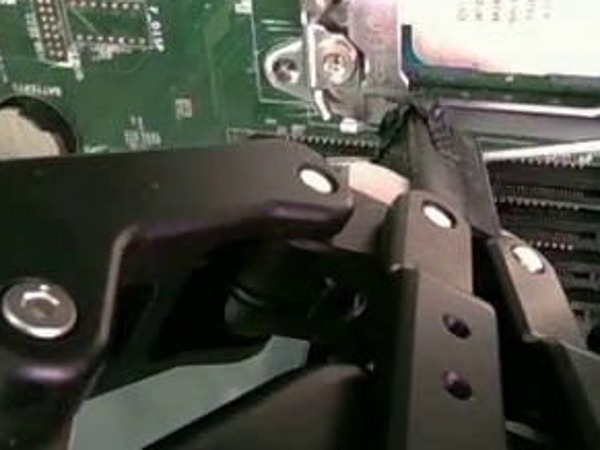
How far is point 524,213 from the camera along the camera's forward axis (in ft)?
0.562

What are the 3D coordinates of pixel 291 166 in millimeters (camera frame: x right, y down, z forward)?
(-1, -8, 116)

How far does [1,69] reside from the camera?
0.198m

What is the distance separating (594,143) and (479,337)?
8.0 cm

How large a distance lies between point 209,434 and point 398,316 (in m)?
0.027

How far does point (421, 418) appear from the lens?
0.252 feet

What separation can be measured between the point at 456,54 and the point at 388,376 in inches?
3.35

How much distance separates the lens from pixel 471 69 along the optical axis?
0.152 metres

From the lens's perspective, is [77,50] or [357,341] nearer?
[357,341]

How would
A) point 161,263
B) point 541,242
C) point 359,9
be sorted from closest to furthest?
point 161,263
point 359,9
point 541,242

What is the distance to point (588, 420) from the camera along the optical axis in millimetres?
88

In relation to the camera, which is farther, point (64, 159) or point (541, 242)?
point (541, 242)

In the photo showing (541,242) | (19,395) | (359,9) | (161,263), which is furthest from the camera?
(541,242)

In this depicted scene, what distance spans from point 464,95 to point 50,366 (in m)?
0.108

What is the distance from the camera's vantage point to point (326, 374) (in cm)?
8.9

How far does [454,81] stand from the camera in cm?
15.5

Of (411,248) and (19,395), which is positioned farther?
(411,248)

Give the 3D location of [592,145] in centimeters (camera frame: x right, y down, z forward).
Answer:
(5.9, -1.6, 15.9)

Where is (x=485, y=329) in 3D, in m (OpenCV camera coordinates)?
(0.022, 0.012, 0.097)

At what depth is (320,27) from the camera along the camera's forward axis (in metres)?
0.160

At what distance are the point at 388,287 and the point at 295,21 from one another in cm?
8.3

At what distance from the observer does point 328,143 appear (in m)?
0.180

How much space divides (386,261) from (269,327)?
0.063 feet
